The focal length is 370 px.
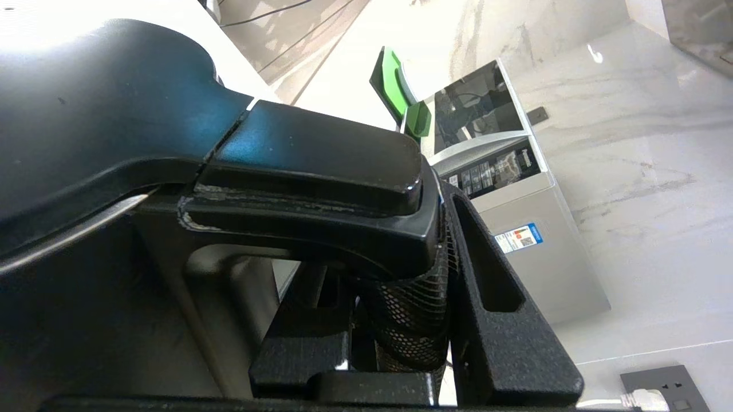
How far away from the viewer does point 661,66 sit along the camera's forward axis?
1.10 meters

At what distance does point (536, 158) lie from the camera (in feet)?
1.74

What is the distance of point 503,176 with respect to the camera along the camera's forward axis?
54.1 centimetres

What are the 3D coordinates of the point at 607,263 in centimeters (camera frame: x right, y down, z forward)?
(49.1, 11.1, 76.7)

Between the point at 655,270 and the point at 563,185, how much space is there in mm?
331

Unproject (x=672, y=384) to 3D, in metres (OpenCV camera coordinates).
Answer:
(0.469, 0.270, 0.576)

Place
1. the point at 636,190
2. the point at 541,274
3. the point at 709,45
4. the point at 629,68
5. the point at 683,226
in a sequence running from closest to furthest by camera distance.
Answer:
1. the point at 541,274
2. the point at 683,226
3. the point at 636,190
4. the point at 709,45
5. the point at 629,68

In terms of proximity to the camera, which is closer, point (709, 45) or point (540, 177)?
point (540, 177)

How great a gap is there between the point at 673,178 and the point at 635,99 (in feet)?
1.17

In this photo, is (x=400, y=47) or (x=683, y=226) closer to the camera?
(x=683, y=226)

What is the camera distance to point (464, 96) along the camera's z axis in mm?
835

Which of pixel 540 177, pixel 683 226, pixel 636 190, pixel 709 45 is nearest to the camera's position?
pixel 540 177

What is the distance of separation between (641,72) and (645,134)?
0.32 meters

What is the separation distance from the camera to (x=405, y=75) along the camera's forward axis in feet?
3.58

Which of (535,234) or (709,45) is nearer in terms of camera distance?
(535,234)

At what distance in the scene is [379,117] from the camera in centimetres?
89.3

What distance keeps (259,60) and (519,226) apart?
150.8 cm

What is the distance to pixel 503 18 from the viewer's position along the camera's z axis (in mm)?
1479

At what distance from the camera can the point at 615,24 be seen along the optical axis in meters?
1.41

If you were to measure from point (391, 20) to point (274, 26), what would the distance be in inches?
21.07

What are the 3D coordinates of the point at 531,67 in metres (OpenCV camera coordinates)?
(0.682, -0.599, 1.561)

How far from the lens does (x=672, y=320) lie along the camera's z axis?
0.64 metres

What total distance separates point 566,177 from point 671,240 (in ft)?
1.03
